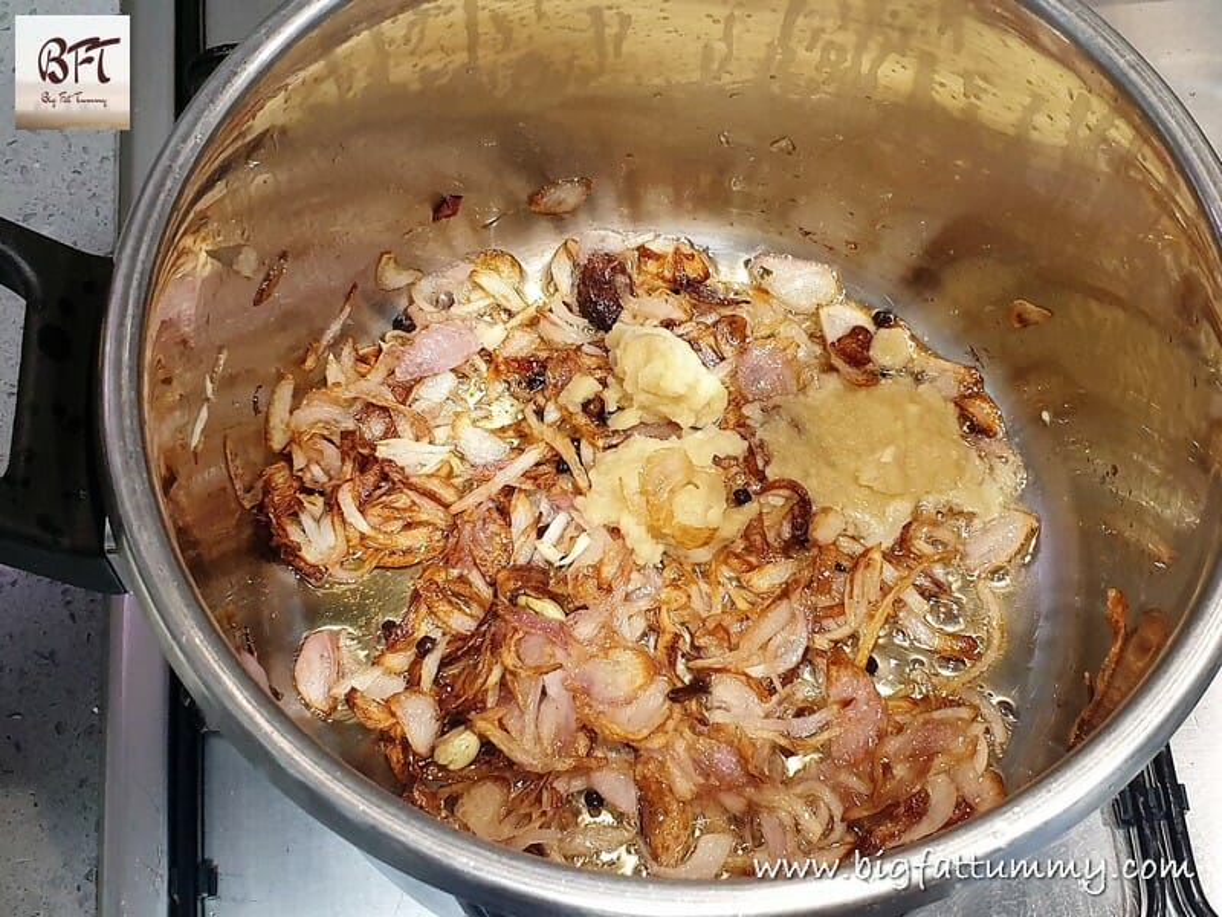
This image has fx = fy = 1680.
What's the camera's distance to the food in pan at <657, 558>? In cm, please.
41.0 cm.

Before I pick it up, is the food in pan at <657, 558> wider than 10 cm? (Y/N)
Y.

